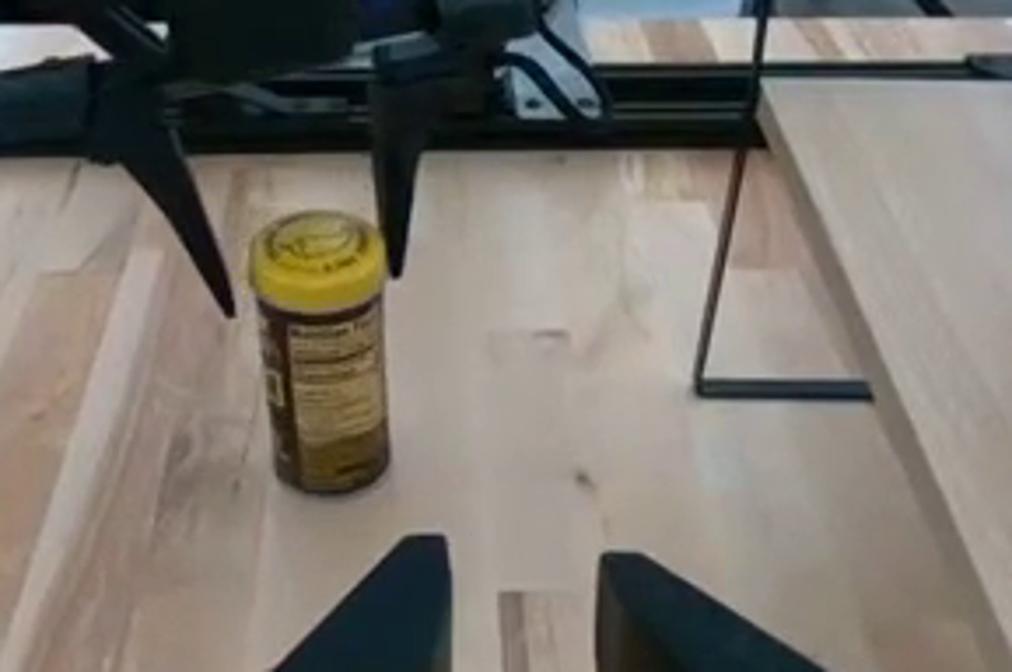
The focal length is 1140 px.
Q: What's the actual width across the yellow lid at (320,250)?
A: 4.6cm
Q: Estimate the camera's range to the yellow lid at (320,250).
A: 39.6cm
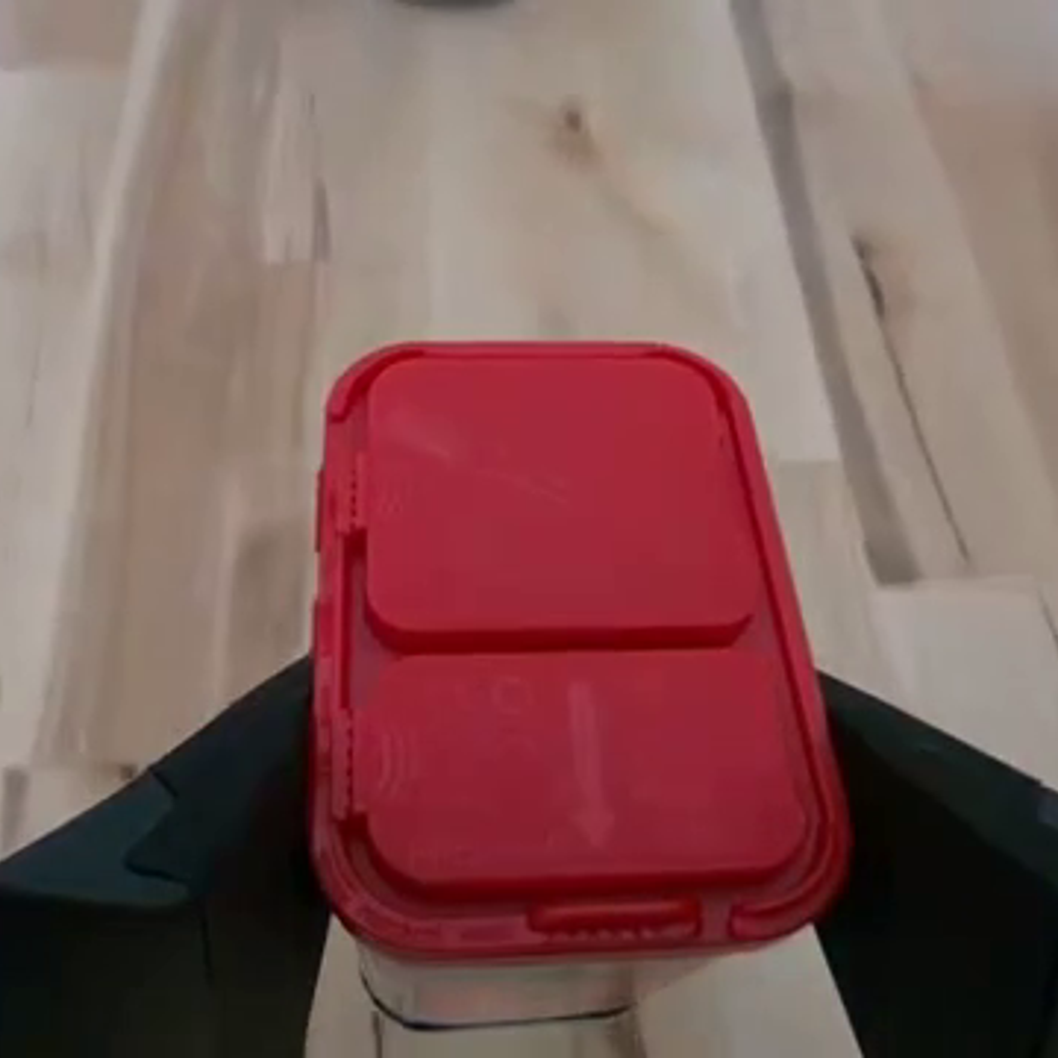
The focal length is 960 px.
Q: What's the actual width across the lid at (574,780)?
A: 4.6cm
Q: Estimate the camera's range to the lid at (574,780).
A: 8.1cm
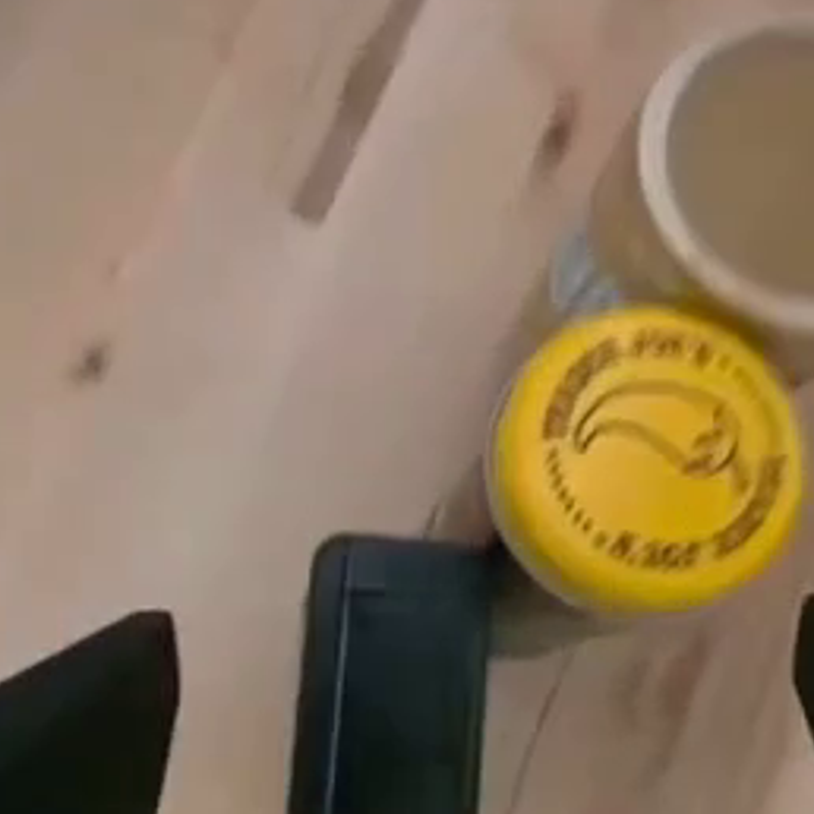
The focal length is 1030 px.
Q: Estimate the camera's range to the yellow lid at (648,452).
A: 15.5cm
